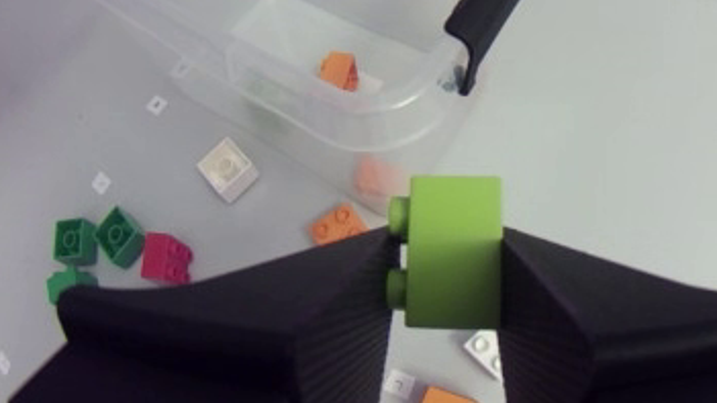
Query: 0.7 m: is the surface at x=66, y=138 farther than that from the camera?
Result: No
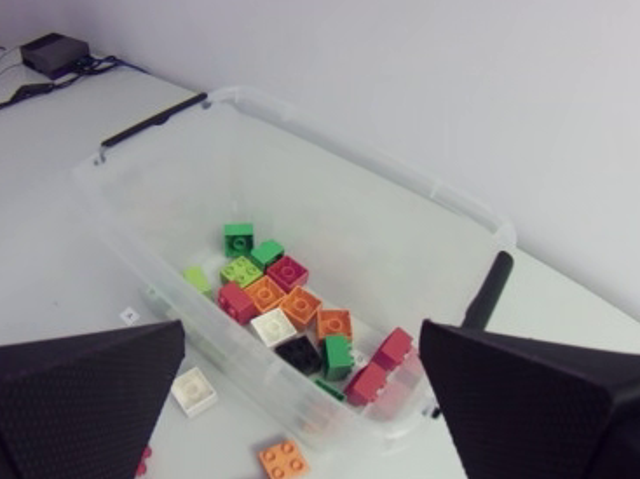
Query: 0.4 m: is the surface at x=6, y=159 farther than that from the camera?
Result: Yes
